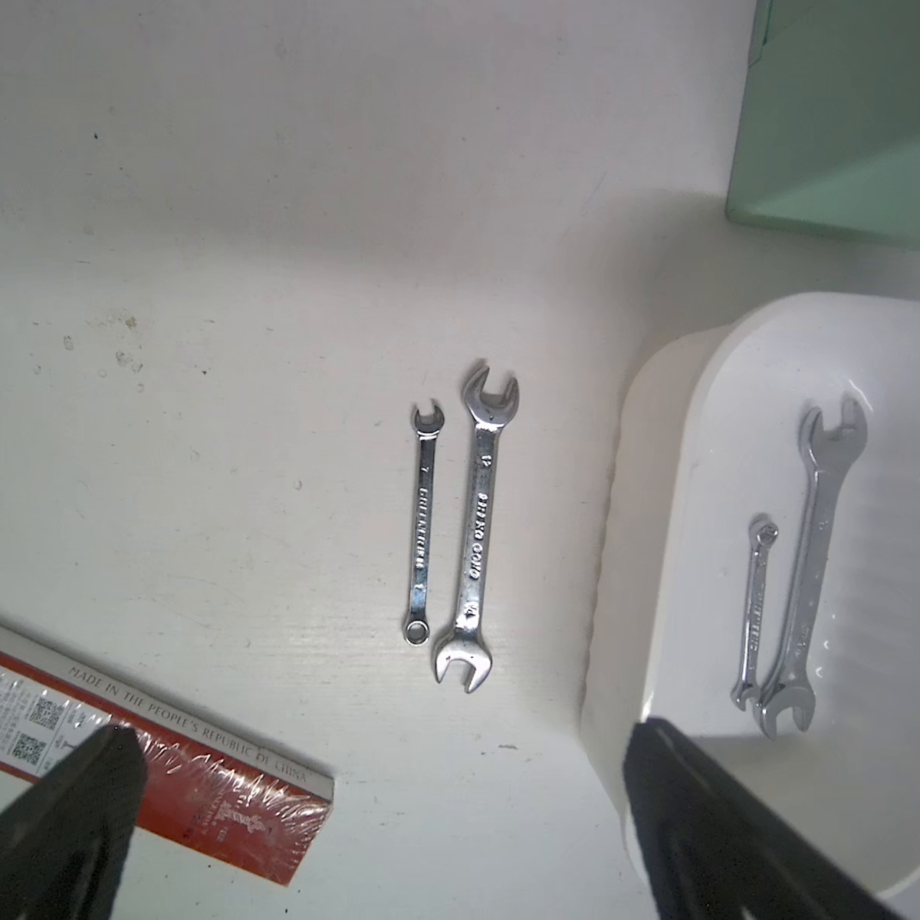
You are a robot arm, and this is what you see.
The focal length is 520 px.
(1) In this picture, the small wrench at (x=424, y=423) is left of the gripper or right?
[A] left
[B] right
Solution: B
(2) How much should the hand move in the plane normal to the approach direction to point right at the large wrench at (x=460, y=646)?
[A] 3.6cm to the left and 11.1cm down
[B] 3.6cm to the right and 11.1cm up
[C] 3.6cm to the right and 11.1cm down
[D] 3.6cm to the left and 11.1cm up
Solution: C
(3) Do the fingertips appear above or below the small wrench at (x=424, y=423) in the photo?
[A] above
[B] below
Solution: B
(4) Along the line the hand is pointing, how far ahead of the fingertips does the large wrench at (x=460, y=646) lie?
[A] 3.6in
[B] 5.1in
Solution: B
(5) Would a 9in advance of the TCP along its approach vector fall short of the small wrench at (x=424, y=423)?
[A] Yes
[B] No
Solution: B
